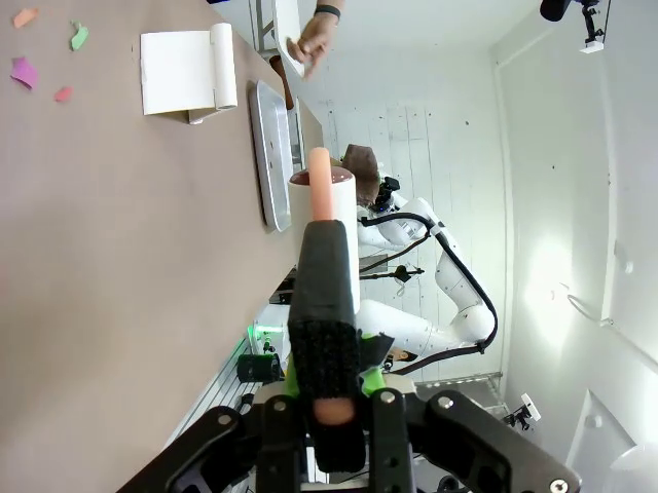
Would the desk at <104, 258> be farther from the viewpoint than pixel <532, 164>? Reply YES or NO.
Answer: NO.
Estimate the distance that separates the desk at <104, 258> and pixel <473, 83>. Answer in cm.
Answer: 455.7
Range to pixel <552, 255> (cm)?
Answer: 299.2
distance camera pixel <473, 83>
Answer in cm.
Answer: 385.4
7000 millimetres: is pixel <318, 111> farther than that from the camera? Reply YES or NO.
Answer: NO.
